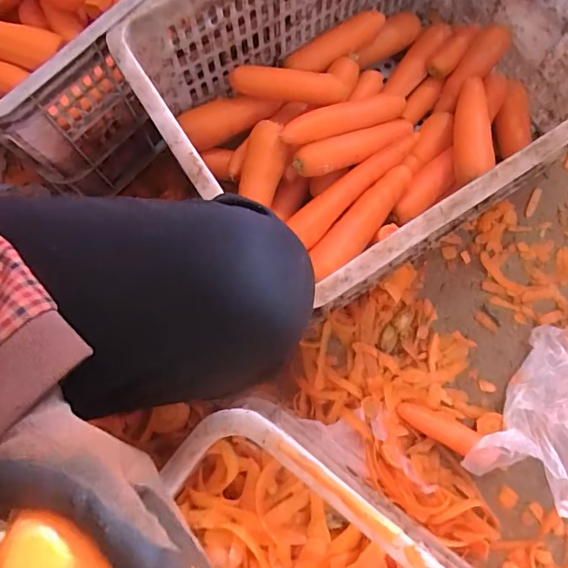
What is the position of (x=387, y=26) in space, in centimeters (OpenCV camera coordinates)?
(15.1, -37.5, 66.1)

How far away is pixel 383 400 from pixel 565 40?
518 mm

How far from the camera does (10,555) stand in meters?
0.242

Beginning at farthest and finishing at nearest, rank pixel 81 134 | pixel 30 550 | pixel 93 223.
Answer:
pixel 81 134 → pixel 93 223 → pixel 30 550

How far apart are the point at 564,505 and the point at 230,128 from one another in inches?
24.78

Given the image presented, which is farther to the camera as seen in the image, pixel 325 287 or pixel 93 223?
pixel 325 287

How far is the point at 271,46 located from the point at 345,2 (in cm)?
12.0

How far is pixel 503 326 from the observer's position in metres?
0.677

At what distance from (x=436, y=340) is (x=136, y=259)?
0.492 m

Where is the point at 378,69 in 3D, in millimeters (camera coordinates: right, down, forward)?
(146, -333, 712)

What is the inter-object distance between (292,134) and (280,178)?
6.6 cm

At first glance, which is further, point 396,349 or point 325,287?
point 396,349

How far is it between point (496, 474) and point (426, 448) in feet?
0.307

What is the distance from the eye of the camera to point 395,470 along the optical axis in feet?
1.983

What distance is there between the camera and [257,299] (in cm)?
29.1

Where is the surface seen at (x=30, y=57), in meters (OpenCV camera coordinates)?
(-0.305, -0.273, 0.559)

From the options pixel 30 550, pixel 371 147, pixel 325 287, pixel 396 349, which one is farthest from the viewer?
pixel 396 349

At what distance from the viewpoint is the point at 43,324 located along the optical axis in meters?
0.272

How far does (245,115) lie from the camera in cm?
62.8

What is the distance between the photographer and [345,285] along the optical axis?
41.4cm

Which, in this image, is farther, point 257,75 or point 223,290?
point 257,75

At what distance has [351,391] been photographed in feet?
2.167

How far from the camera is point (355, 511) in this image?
1.278ft
